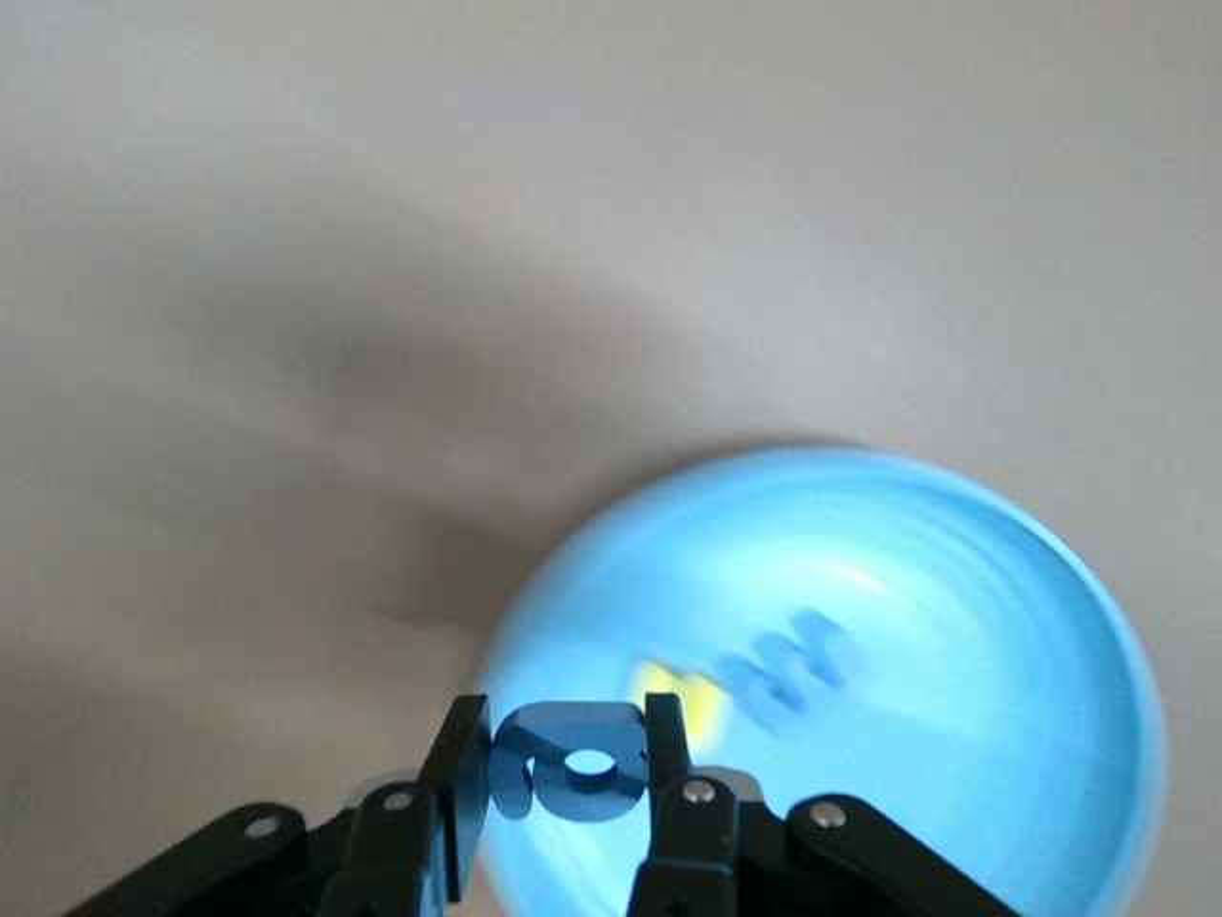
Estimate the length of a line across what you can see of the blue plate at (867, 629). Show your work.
True size ≈ 20.2 cm
Edges: (570, 541), (1164, 758)
Size in the image = √((1164 − 570)² + (758 − 541)²) = 632 px
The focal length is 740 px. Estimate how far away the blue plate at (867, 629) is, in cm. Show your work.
Depth = focal length × true size / size in the image = 740 × 20.2 / 632 = 23.7 cm
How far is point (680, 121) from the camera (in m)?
0.204
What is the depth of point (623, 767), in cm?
14.0
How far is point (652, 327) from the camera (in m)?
0.214
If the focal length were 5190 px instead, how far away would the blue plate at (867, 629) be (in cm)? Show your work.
Depth = focal length × true size / size in the image = 5190 × 20.2 / 632 = 165.9 cm
